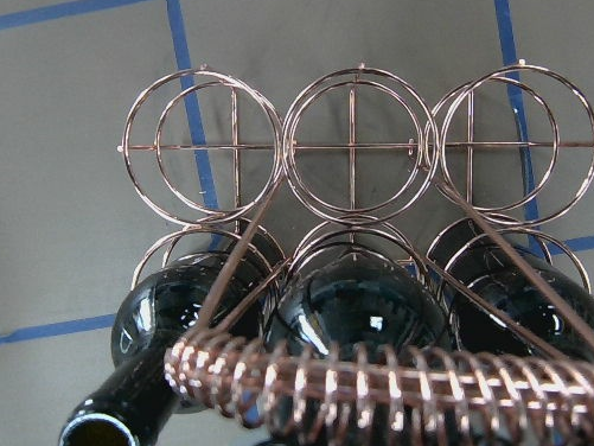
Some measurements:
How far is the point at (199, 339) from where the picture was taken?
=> Along the camera's viewing axis, the point at (199, 339) is 0.110 m out.
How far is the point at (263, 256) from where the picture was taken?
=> Along the camera's viewing axis, the point at (263, 256) is 0.329 m out.
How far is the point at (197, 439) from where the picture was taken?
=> Along the camera's viewing axis, the point at (197, 439) is 0.456 m out.
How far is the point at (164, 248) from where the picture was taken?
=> Along the camera's viewing axis, the point at (164, 248) is 0.432 m out.
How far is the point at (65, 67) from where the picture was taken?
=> Along the camera's viewing axis, the point at (65, 67) is 0.417 m out.
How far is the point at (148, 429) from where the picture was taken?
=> Along the camera's viewing axis, the point at (148, 429) is 0.184 m out.
